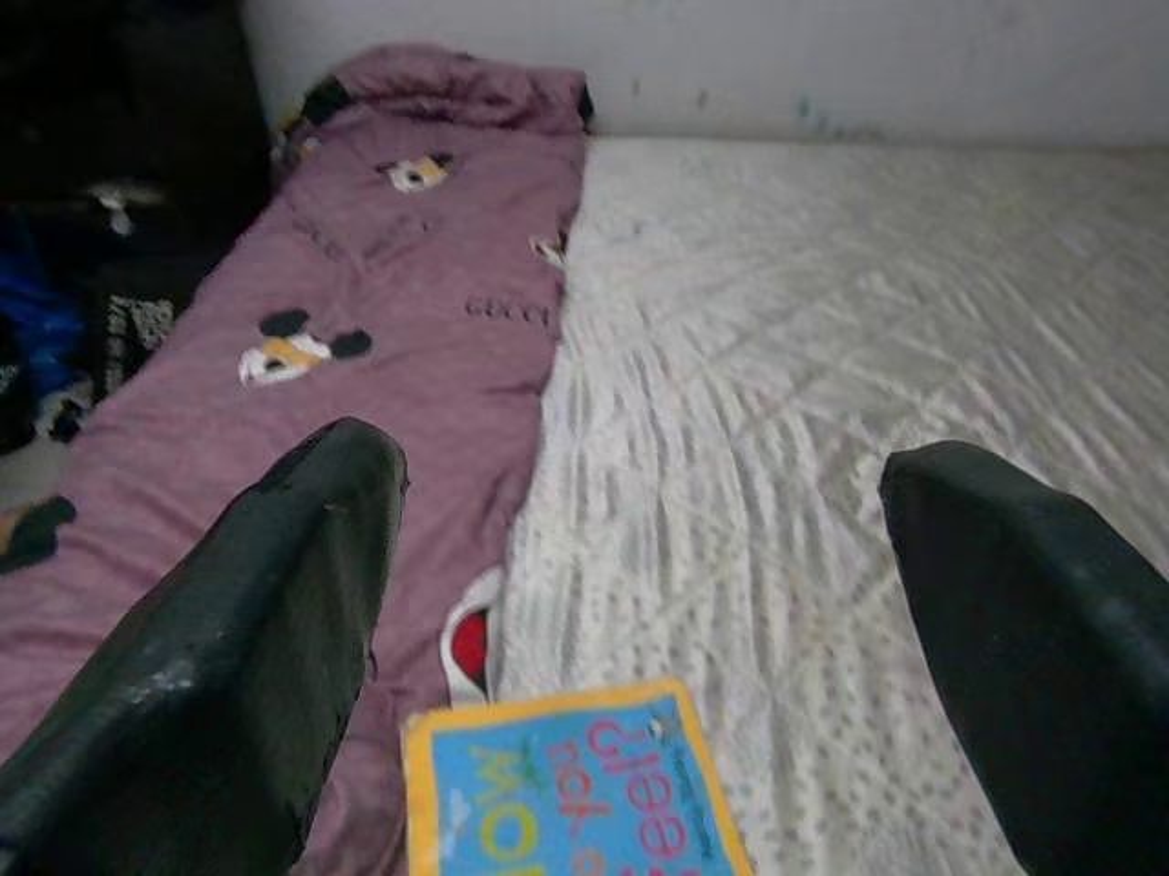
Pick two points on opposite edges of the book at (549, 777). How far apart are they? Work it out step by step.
Physical size ≈ 19.0 cm
Endpoints: (406, 777), (716, 777)
Size in pixels = 716 - 406 = 310 px
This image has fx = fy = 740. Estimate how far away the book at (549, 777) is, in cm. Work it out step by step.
Depth = focal length · physical size / size in pixels = 740 · 19.0 / 310 = 45.4 cm
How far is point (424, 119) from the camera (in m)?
1.28
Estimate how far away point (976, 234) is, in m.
1.09
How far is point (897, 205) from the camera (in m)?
1.17
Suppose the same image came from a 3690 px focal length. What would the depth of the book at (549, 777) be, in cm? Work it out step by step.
Depth = focal length · physical size / size in pixels = 3690 · 19.0 / 310 = 226.2 cm
